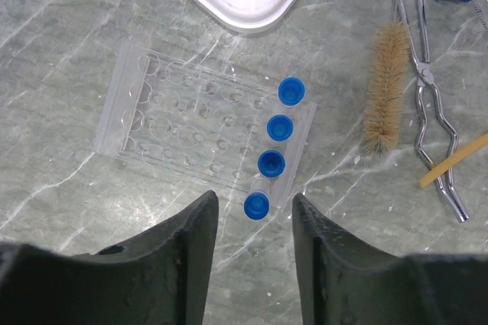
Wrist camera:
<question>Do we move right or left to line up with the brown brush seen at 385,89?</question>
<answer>Right.</answer>
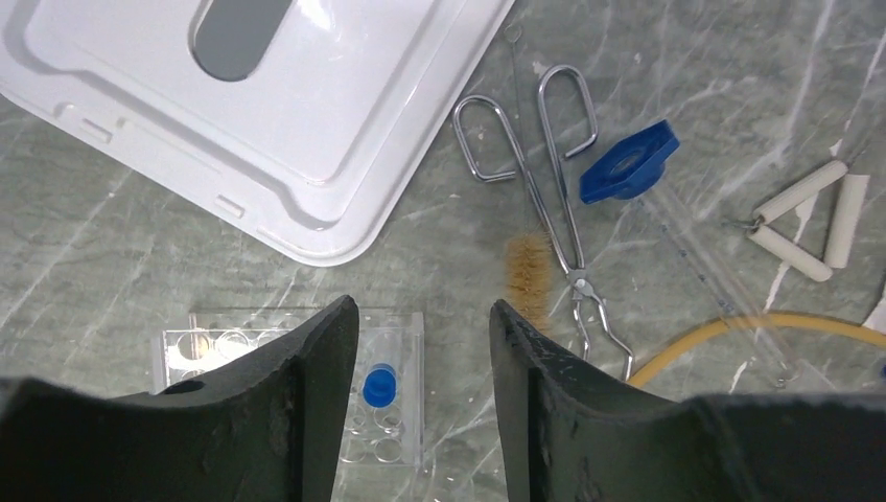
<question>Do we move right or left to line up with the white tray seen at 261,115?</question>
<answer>Left.</answer>
